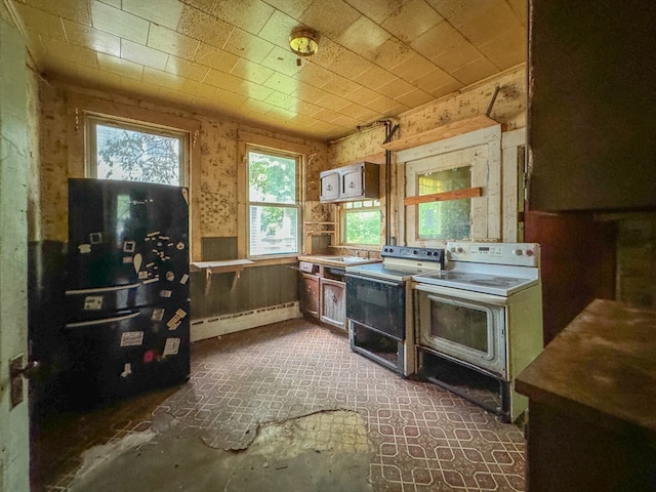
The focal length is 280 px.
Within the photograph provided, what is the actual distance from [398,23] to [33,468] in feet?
11.6

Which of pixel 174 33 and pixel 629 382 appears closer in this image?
pixel 629 382

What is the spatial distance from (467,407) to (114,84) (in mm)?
4242

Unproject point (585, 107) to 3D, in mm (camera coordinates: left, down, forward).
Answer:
(-445, -240, 489)

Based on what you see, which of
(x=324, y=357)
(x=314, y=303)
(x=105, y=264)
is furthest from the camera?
(x=314, y=303)

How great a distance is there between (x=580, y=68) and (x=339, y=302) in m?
3.24

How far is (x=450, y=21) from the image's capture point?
1950 millimetres

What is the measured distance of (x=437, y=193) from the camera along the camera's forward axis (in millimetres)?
3266

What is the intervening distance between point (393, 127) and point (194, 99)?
2.36 meters

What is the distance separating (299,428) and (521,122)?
3.12 m

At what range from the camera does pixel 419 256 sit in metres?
2.95

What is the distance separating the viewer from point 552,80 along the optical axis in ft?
1.70

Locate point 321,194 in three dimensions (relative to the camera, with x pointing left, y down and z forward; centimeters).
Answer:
(10, -79, 433)

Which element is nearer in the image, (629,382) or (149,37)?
(629,382)

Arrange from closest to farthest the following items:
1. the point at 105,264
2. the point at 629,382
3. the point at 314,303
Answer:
the point at 629,382 → the point at 105,264 → the point at 314,303

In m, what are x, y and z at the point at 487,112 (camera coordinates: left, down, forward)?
(-1.52, -1.27, 2.70)

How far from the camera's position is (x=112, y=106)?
114 inches

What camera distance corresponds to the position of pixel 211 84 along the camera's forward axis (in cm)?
278

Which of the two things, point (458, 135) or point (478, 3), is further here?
point (458, 135)

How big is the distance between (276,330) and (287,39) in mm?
3189

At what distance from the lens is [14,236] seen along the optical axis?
0.88 m

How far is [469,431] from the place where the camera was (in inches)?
73.9

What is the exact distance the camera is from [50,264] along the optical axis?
2.36m
